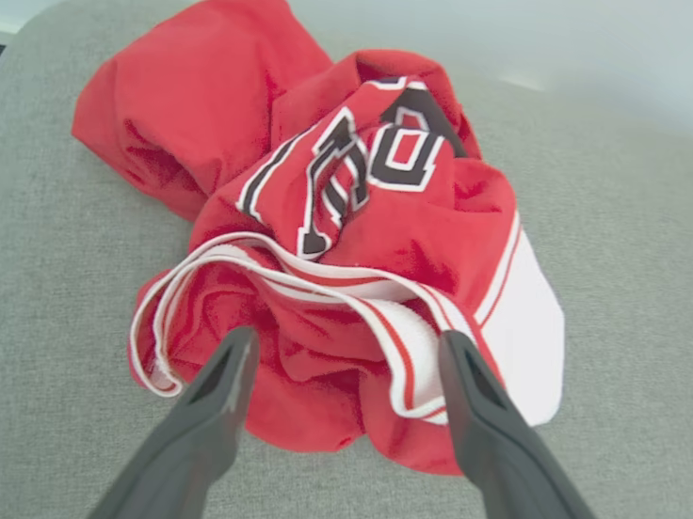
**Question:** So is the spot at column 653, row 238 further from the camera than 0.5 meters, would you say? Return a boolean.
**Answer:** False

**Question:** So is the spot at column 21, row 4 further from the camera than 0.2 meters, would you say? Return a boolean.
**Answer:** True

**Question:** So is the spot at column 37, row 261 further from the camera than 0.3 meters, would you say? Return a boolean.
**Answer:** False

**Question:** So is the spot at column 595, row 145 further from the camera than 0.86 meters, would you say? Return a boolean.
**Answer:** False

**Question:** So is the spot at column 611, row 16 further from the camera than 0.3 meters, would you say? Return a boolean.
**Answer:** True

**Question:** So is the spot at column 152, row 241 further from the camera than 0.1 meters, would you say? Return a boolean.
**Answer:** True

